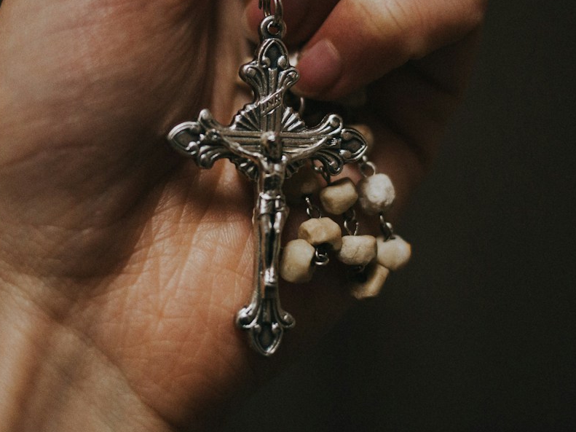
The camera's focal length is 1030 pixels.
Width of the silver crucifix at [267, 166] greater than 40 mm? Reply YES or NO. NO
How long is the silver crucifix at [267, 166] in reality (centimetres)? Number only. 4.6
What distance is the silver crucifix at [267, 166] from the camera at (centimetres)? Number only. 15.1
